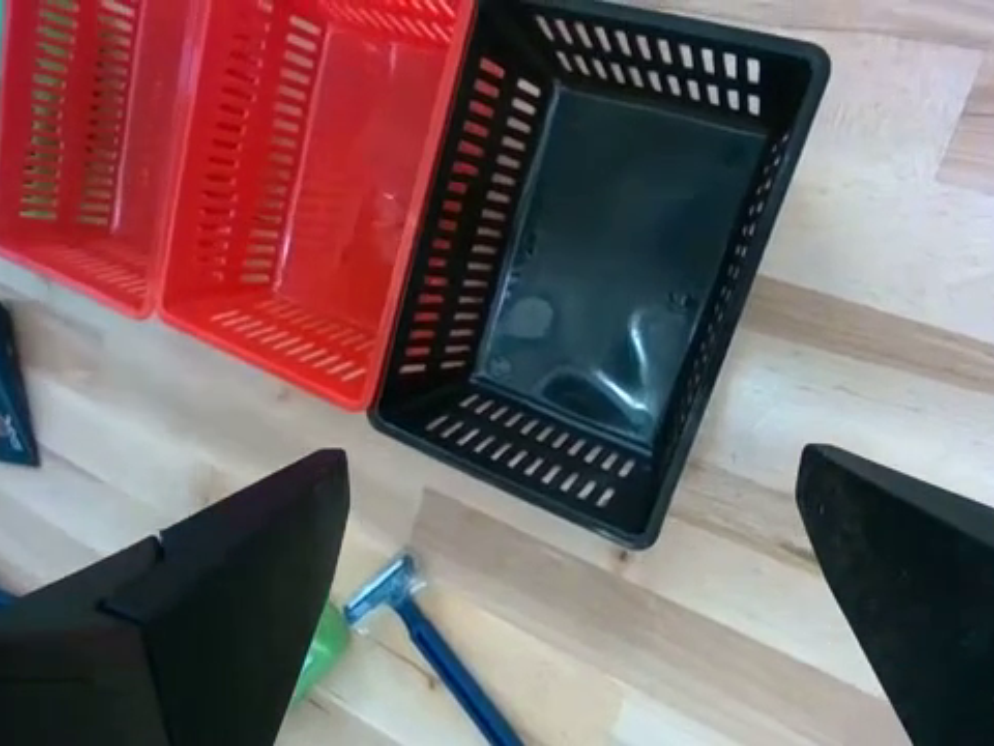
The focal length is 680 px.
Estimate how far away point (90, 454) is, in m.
0.395
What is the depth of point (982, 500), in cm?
22.1
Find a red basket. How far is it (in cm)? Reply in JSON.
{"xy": [328, 73], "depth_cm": 29.7}
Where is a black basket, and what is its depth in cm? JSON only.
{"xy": [632, 112], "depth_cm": 24.8}
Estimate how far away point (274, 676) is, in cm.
8.3
